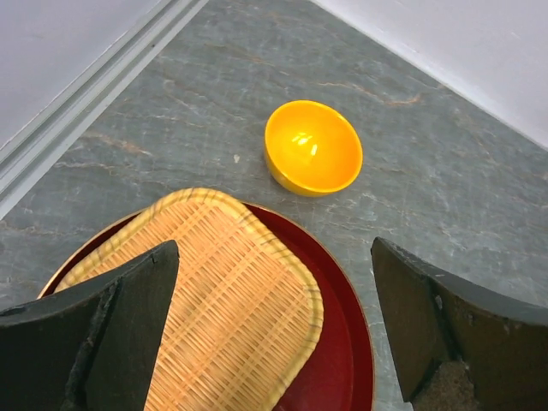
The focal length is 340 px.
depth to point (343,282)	0.345 m.
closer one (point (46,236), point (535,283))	Point (46,236).
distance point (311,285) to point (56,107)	0.328 m.
